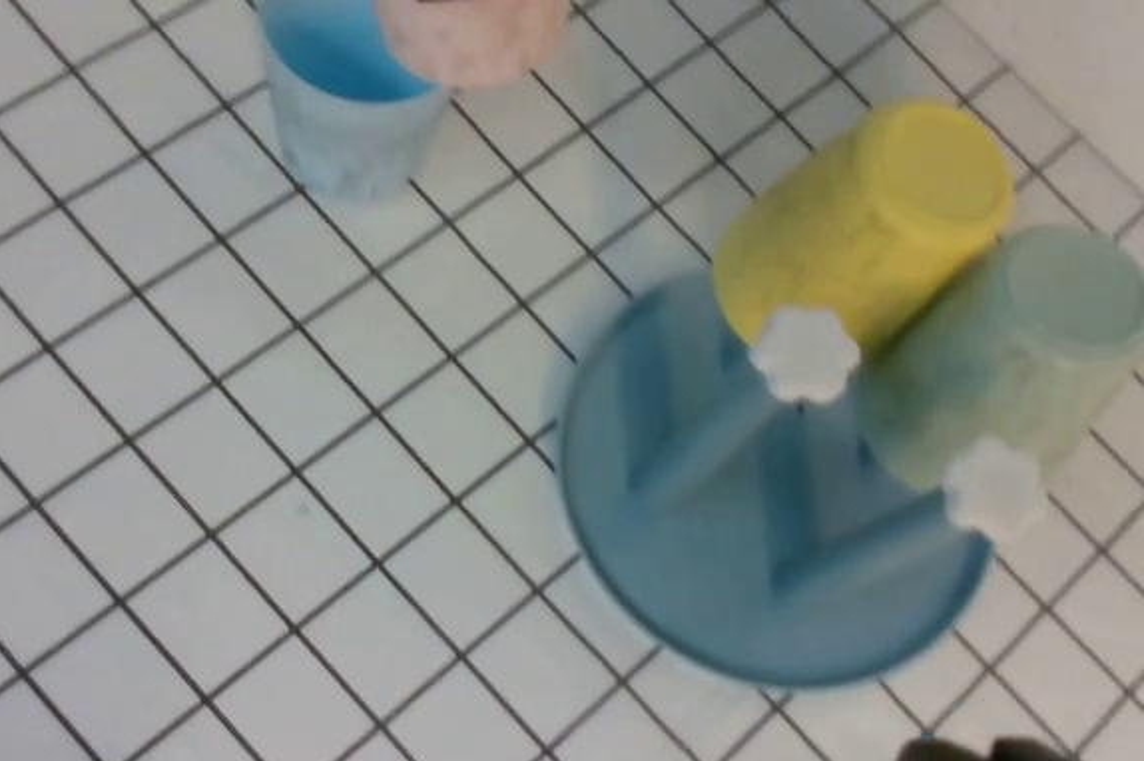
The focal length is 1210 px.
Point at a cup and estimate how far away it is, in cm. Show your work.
Location: (357, 120)
Opposite edges: (272, 100), (447, 100)
Apparent size = 447 - 272 = 175 px
Actual size ≈ 6.5 cm
Depth = focal length * actual size / apparent size = 1210 * 6.5 / 175 = 44.9 cm
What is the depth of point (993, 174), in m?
0.38
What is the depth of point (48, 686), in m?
0.42
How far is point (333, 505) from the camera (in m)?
0.46
